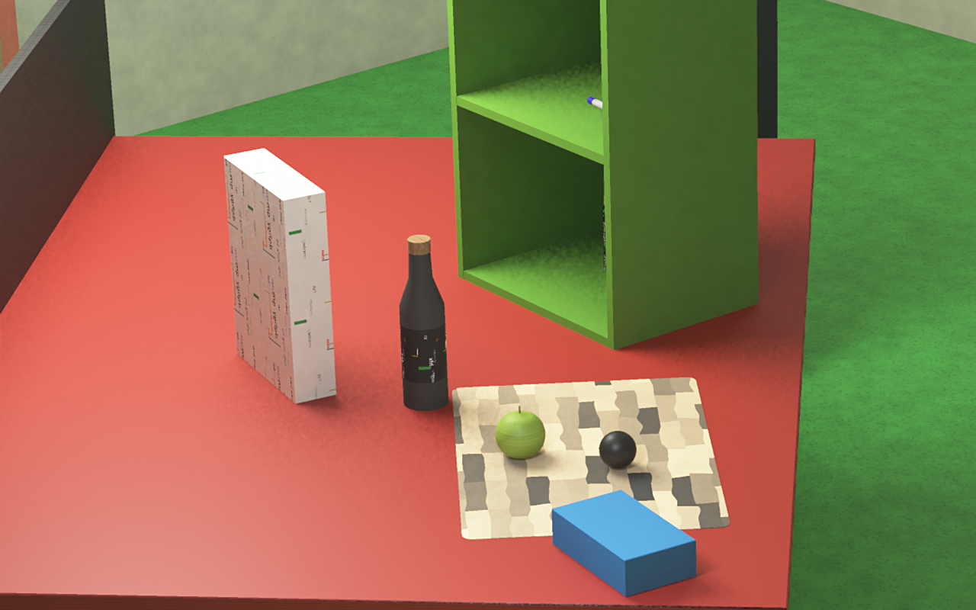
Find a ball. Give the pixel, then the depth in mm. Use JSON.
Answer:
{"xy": [618, 449], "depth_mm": 4253}

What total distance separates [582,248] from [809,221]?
36.2 centimetres

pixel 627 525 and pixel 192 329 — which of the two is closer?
pixel 627 525

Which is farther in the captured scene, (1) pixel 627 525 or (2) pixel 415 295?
(2) pixel 415 295

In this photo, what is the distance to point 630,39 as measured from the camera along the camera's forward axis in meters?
4.50

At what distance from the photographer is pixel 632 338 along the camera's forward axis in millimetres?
4656

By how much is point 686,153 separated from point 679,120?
0.05 meters

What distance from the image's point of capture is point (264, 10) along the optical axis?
312.35 inches

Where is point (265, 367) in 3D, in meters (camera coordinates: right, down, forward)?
(-0.299, 0.085, 4.583)

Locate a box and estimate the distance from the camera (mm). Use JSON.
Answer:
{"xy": [624, 543], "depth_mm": 3974}

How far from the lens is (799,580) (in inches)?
219.73

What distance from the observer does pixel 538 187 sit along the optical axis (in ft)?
16.21

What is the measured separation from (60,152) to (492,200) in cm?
72.7

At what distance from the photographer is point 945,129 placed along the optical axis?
25.056 feet

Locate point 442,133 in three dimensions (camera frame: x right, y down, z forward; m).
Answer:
(-0.103, -0.391, 7.731)

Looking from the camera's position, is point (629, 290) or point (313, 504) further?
point (629, 290)

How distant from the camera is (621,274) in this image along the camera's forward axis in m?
4.61

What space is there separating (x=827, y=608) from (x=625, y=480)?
4.333 ft

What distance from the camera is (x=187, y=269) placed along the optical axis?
4.98 m
